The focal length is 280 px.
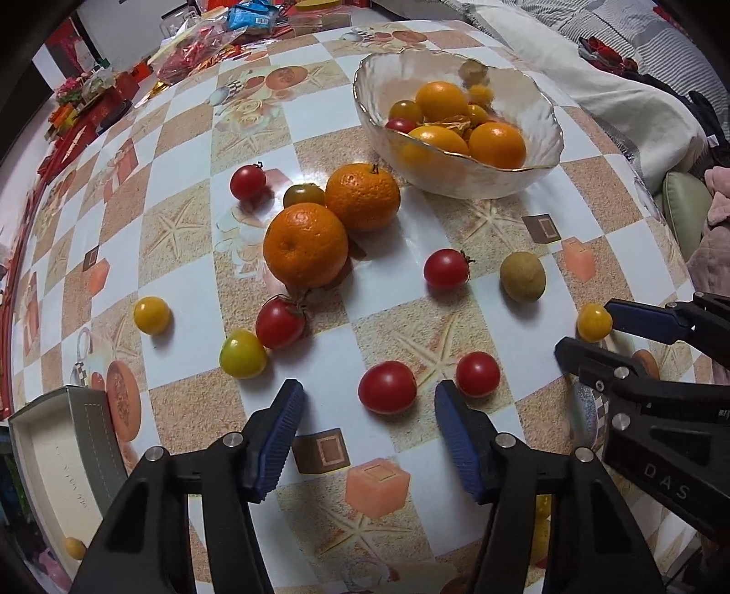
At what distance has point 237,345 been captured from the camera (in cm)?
11.2

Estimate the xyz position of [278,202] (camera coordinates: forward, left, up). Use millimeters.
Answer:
(151, 52, 64)

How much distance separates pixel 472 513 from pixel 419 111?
0.232 meters

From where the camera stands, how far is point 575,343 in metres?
0.108

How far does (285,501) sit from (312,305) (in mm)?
99

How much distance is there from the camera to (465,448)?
7.2 cm

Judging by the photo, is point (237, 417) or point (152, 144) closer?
point (237, 417)

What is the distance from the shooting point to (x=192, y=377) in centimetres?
12.6

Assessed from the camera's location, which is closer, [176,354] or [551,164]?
[551,164]

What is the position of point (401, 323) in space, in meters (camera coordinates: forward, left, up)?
(0.132, -0.016, -0.005)

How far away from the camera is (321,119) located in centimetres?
17.0

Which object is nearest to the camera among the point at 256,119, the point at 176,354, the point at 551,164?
the point at 551,164

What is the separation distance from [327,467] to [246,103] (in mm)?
278

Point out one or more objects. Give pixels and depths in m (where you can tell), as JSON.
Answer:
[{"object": "glass bowl", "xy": [456, 177]}, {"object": "brownish round fruit", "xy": [523, 276], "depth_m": 0.117}, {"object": "grey open box", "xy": [86, 434]}, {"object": "red cherry tomato", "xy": [386, 385], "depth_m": 0.107}]

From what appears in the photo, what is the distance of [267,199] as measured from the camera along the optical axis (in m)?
0.152

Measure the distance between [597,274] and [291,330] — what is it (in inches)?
7.26

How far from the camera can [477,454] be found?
6.5 centimetres

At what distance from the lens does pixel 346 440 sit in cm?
11.9
